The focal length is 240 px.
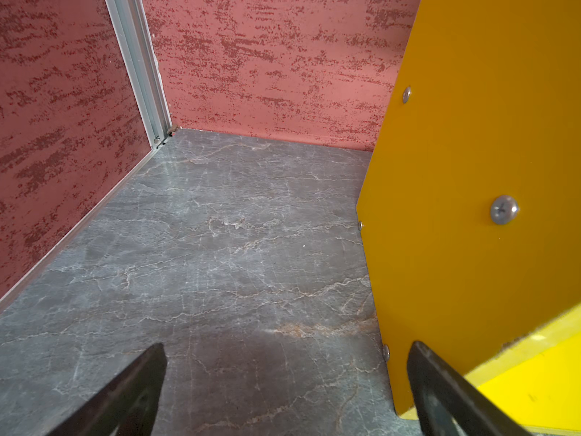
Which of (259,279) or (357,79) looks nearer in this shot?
(259,279)

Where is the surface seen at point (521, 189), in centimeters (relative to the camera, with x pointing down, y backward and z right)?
(-1.0, -8.8, 8.2)

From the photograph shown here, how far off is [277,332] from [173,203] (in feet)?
0.625

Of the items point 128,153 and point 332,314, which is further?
point 128,153

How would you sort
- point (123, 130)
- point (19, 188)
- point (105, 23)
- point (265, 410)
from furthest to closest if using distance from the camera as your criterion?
point (123, 130)
point (105, 23)
point (19, 188)
point (265, 410)

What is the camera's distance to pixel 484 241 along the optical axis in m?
0.102

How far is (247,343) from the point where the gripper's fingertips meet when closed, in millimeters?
106

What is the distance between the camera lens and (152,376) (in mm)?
86

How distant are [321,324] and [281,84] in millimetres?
343

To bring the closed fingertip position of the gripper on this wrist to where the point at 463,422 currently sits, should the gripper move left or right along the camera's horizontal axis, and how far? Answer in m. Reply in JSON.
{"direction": "right", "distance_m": 0.048}

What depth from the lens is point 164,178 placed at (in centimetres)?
32.3

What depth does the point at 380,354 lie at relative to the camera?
191mm

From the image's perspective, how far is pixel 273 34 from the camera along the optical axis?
0.352 meters

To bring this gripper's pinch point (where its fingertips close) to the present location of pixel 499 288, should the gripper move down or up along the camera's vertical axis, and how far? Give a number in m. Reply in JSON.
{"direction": "up", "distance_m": 0.025}

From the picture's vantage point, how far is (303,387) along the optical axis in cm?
17.2

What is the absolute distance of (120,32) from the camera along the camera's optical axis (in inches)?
13.53

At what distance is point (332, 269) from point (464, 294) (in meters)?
0.137

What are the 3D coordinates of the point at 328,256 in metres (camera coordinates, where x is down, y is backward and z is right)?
(0.037, -0.253, 0.039)

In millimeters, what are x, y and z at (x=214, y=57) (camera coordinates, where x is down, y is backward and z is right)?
(-235, -379, -119)

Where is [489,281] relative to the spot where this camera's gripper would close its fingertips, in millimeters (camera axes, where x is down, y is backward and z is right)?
(-27, -3, 80)

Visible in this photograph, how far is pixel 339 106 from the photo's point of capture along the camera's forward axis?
1.327 feet

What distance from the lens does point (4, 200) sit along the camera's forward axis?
23.8 cm

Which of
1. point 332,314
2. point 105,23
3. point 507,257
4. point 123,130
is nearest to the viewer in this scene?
point 507,257

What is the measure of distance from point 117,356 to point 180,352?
0.044m

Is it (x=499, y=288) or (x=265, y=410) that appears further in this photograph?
(x=265, y=410)

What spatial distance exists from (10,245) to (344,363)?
13.58 inches
